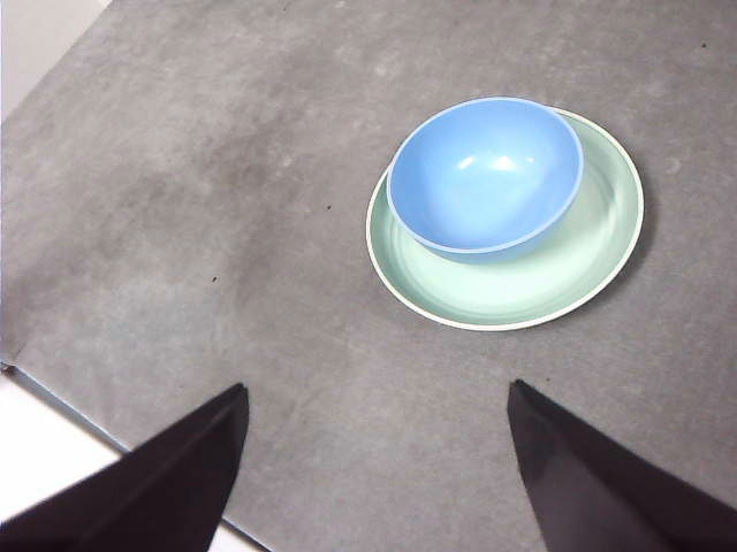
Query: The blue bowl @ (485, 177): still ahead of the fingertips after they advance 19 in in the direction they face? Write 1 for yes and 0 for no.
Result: 0
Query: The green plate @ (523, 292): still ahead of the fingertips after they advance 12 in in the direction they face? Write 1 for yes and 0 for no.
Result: 0
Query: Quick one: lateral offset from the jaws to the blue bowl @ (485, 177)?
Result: 3.5 in to the right.
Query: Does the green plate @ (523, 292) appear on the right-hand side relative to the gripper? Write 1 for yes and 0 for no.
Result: 1
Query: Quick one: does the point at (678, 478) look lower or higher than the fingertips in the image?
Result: Lower.
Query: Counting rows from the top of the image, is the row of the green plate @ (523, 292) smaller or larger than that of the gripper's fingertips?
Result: Smaller.
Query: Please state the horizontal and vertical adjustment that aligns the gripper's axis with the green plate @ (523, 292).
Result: 4.1 in to the right, then 2.9 in down.
